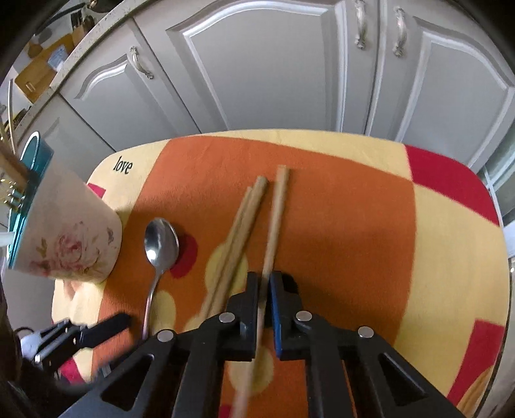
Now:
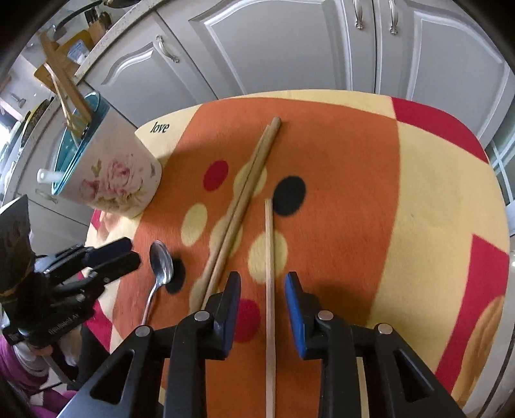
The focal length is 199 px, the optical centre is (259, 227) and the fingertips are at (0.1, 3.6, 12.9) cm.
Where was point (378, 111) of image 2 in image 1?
[392, 169]
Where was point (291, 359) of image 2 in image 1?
out of view
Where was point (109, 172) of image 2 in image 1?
[57, 251]
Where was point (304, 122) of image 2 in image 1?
[300, 185]
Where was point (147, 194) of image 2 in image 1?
[107, 265]
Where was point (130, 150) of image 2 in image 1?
[79, 216]
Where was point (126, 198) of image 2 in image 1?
[83, 271]
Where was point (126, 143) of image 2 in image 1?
[73, 206]
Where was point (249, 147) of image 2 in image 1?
[226, 218]
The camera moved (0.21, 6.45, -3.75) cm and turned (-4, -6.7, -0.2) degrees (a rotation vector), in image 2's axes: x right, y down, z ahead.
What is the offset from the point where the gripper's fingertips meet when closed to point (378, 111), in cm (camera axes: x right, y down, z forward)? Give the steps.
In image 1: (392, 169)
Lens distortion: too large to triangulate
Depth ~ 15.4 cm
Right of the camera ~ 12.5 cm
Down from the camera ~ -12.2 cm
From the fingertips = (right, down, depth) - fingertips = (12.5, -12.2, 15.4) - (0.1, 3.6, 12.9) = (12.4, -15.8, 2.5) cm
Is that point where the fingertips would close? no
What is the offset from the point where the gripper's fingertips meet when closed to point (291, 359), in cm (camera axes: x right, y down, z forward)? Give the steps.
In image 1: out of view, so can't triangulate
Depth ~ 12.0 cm
Right of the camera ~ 2.3 cm
Down from the camera ~ 9.5 cm
From the fingertips = (right, down, depth) - fingertips = (2.3, 9.5, 12.0) - (0.1, 3.6, 12.9) = (2.2, 5.9, -0.9) cm
Is that point where the fingertips would close? no
